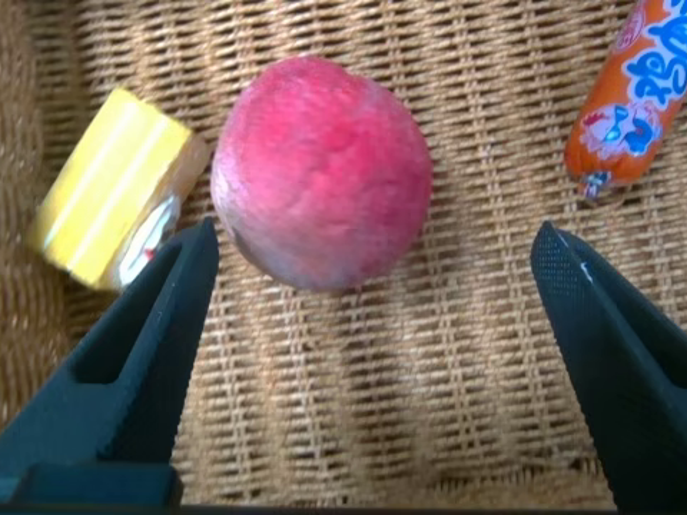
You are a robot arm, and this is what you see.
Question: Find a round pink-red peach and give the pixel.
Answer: x=321, y=170

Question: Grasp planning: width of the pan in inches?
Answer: not visible

